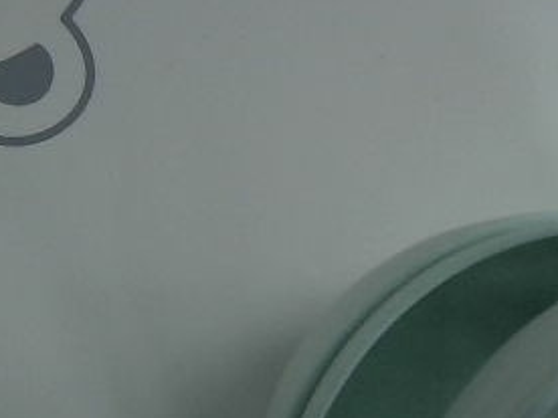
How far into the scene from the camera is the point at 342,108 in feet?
0.797

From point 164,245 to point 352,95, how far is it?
0.202ft

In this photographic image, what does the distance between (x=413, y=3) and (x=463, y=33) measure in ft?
0.055

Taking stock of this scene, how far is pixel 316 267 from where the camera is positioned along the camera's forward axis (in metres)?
0.245

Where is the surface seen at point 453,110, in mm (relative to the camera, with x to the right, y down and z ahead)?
(47, -27, 251)

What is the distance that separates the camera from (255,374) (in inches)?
9.59

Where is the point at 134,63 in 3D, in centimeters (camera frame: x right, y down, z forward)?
(-3.5, -3.5, 22.8)

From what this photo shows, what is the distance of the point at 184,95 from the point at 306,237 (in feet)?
0.157

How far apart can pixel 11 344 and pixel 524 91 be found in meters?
0.149

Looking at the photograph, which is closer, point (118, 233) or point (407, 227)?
point (118, 233)

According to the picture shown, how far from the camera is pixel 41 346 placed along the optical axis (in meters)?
0.229

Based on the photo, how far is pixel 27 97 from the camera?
0.222m

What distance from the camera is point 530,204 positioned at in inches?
10.25

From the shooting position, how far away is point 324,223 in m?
0.245

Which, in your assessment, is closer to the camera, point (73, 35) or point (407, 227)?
point (73, 35)

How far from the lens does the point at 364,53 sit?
0.243 metres

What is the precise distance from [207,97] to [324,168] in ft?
0.117

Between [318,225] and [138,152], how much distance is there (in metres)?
0.050

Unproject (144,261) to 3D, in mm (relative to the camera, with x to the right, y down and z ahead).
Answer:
(-33, 13, 233)

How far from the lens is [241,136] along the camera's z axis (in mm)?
237
